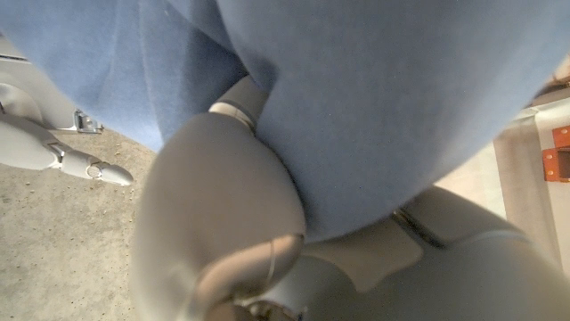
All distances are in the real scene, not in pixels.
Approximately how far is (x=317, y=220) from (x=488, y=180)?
0.351 metres

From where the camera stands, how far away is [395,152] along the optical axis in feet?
0.184

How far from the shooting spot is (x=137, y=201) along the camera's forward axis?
0.557 metres

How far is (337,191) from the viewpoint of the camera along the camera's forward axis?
62 millimetres

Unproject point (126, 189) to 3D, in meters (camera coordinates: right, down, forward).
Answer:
(-0.429, 0.057, 0.547)

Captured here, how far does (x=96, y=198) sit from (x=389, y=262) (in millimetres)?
693

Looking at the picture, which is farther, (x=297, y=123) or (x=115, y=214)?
(x=115, y=214)

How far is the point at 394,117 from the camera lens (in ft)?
0.174

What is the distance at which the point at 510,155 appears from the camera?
0.255m

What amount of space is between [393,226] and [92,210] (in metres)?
0.695

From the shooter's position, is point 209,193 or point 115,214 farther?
point 115,214

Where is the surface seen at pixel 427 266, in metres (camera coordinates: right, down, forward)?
(0.038, 0.024, 0.051)

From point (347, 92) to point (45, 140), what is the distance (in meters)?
0.334

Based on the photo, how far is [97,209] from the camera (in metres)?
0.517

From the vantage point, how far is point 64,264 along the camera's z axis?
0.482 meters

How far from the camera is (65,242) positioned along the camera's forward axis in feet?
1.593

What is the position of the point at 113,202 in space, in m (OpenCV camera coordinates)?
(-0.451, 0.089, 0.533)

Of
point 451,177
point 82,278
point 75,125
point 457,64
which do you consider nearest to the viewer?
point 457,64

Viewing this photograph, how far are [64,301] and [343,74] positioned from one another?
2.486 ft

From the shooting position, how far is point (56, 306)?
0.472 metres

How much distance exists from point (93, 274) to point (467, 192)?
818 mm

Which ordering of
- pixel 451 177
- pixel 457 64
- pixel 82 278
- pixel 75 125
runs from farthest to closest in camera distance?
pixel 82 278 > pixel 451 177 > pixel 75 125 > pixel 457 64

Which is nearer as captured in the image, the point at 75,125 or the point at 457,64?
the point at 457,64
